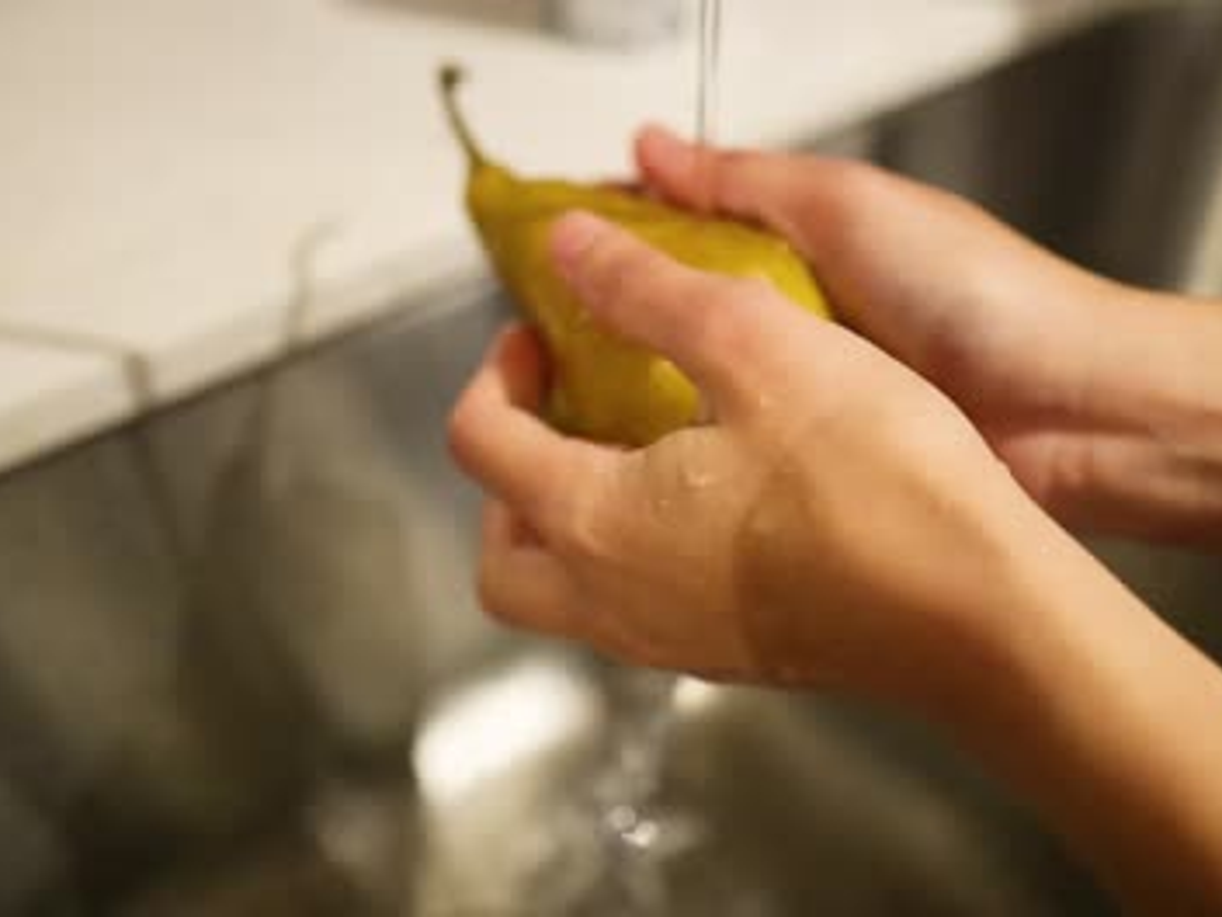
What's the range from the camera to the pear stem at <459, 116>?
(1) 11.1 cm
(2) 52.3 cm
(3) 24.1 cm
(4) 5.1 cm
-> (2) 52.3 cm
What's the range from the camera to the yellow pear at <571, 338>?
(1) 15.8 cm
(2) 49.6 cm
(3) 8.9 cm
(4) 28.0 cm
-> (2) 49.6 cm
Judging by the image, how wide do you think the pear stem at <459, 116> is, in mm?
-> 3 mm.
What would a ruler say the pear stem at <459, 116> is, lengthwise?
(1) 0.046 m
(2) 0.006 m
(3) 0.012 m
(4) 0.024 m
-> (4) 0.024 m
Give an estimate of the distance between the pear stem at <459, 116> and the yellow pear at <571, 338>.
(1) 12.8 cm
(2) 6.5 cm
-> (2) 6.5 cm
